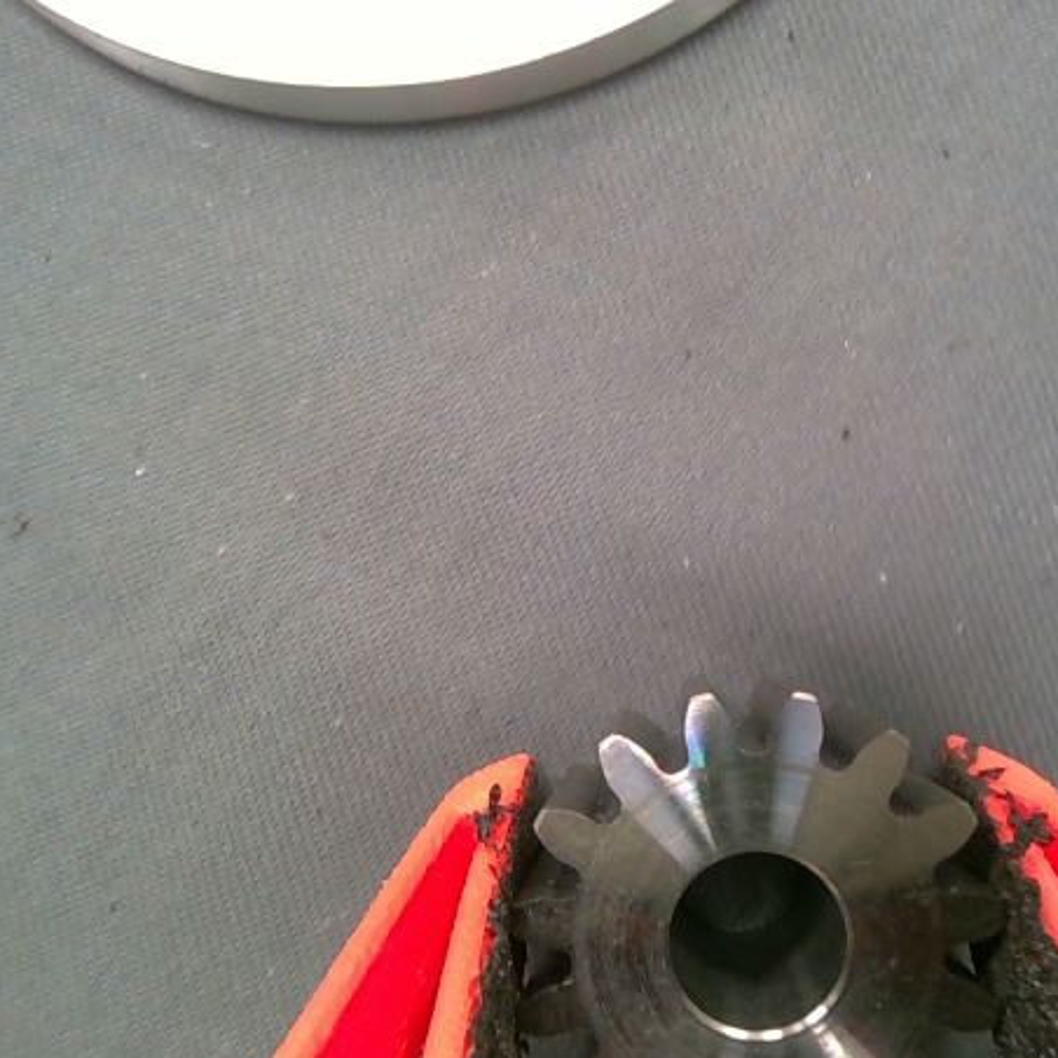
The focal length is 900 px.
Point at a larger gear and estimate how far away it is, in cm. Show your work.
Location: (747, 935)
Edges: (518, 908), (1000, 908)
Apparent span = 1000 − 518 = 482 px
Real span ≈ 4.1 cm
Depth = focal length × real span ÷ apparent span = 900 × 4.1 ÷ 482 = 7.7 cm
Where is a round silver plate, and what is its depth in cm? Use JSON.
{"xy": [319, 59], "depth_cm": 9.9}
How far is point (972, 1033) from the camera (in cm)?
8.2
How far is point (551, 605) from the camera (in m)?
0.102
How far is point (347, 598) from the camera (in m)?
0.102
